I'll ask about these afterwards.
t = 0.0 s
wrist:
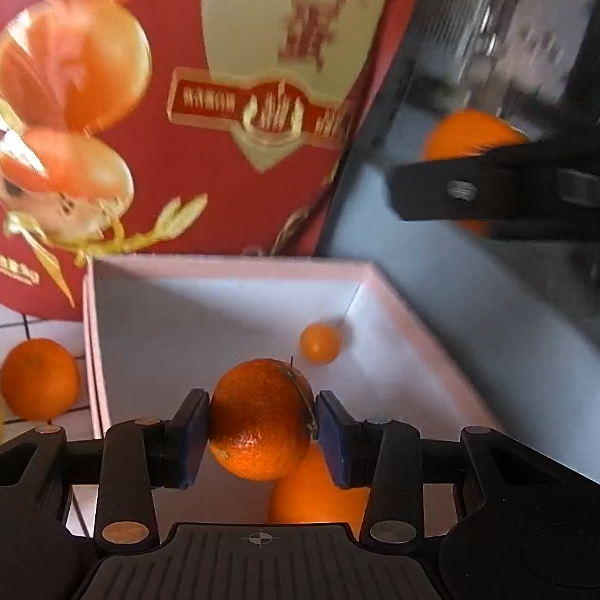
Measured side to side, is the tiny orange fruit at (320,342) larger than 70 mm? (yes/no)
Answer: no
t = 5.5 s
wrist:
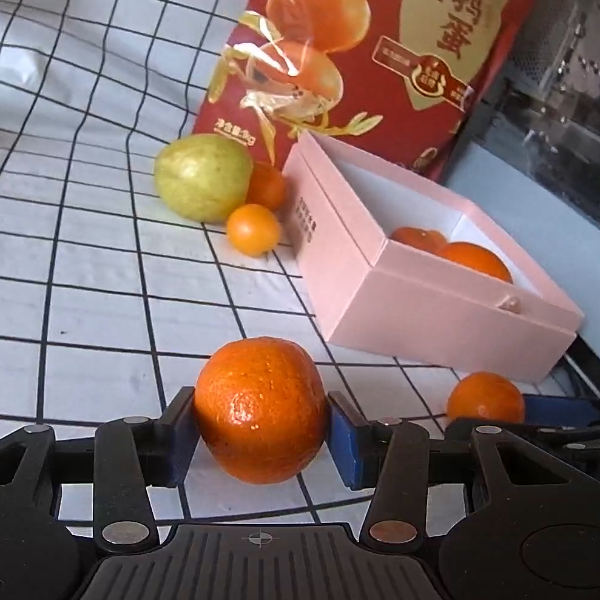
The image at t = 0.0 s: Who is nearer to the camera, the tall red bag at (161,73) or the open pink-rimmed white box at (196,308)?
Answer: the tall red bag
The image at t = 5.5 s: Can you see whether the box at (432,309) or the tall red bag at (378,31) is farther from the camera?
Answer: the tall red bag
